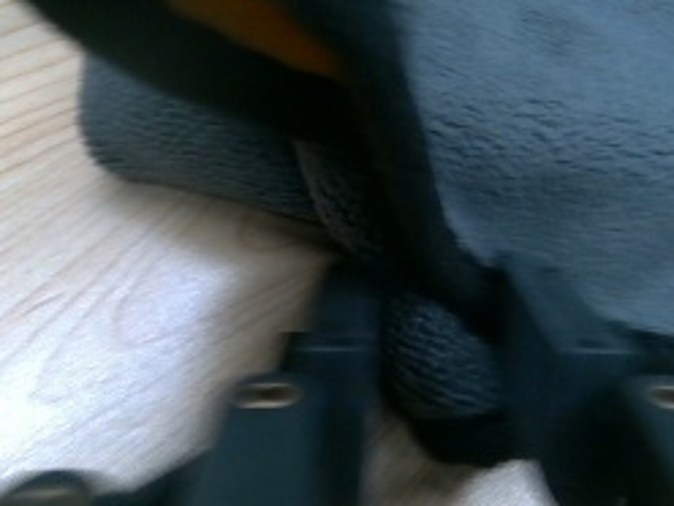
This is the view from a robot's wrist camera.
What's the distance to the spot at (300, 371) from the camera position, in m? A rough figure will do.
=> About 0.07 m.
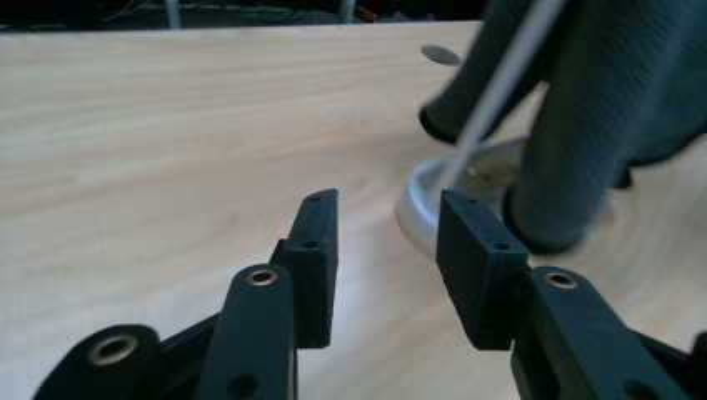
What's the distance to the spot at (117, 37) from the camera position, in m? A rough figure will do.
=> About 0.31 m.
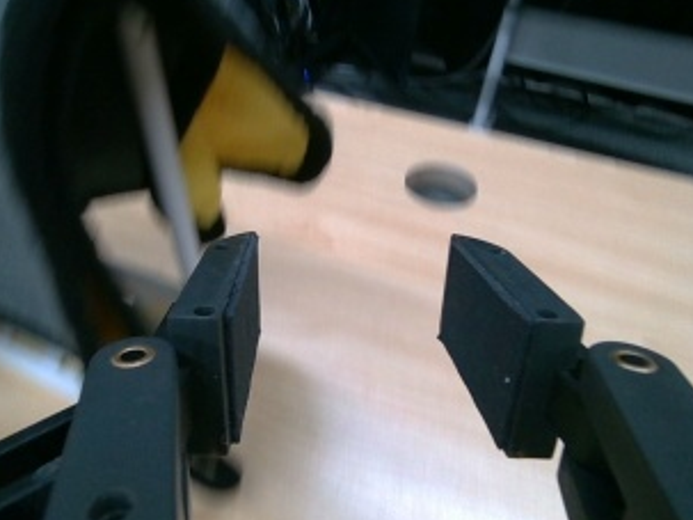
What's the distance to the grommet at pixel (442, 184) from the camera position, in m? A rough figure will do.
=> About 0.35 m.
